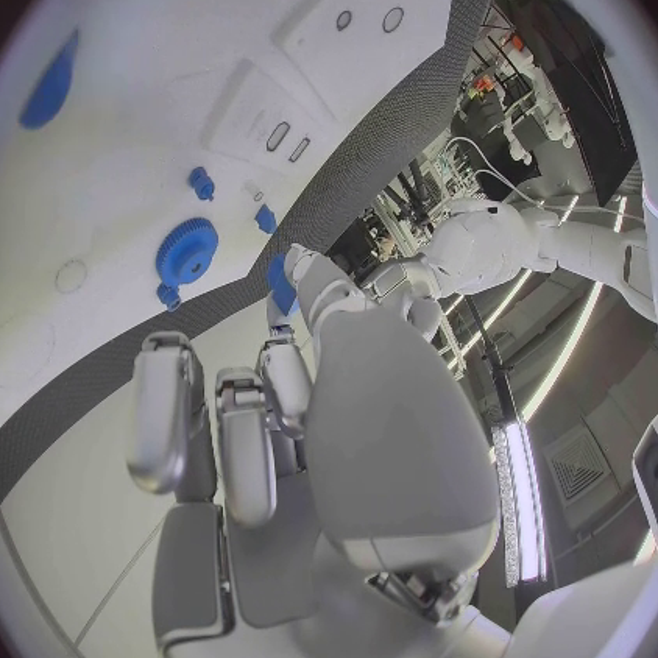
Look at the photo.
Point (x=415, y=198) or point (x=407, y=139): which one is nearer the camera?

point (x=407, y=139)

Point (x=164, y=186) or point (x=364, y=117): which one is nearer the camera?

point (x=164, y=186)

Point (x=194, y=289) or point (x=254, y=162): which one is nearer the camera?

point (x=254, y=162)

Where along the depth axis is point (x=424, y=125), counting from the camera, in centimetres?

33.7

